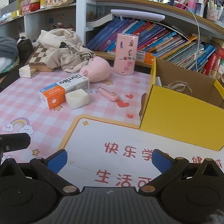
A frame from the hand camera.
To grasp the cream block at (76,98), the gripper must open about 6.2 centimetres.
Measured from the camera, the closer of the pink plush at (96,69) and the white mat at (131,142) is the white mat.
